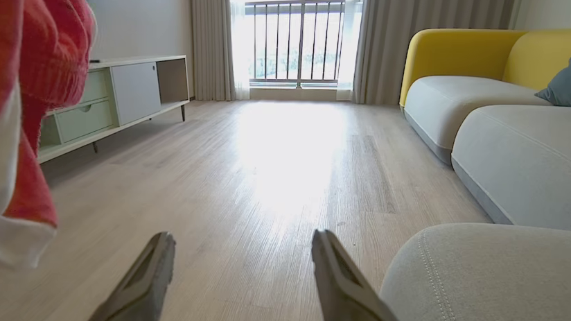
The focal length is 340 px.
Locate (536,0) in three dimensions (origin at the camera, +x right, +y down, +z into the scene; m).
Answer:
(1.984, -1.272, 3.056)

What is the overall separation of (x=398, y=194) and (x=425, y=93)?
3.316ft

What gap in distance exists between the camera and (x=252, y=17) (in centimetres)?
383.1

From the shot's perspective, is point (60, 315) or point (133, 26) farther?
point (133, 26)

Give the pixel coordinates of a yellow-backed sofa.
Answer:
(490,74)

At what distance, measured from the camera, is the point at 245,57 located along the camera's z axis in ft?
12.780

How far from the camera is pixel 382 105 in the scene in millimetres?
3598

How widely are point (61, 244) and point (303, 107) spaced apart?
106.96 inches

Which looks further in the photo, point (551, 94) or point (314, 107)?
point (314, 107)

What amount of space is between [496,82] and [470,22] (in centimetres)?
168.2

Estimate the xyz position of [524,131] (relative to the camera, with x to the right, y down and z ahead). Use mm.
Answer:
(742, -87, 1179)

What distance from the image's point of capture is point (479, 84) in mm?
2082

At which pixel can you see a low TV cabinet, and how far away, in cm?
(123,96), 186.7 cm

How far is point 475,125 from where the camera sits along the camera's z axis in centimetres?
150.7

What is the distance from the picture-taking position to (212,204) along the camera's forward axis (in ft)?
4.452

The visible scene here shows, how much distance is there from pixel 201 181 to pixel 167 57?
1.244 metres

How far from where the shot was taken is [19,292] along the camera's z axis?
2.673 feet

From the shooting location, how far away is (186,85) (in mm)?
2723

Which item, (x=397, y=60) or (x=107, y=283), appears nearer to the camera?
(x=107, y=283)
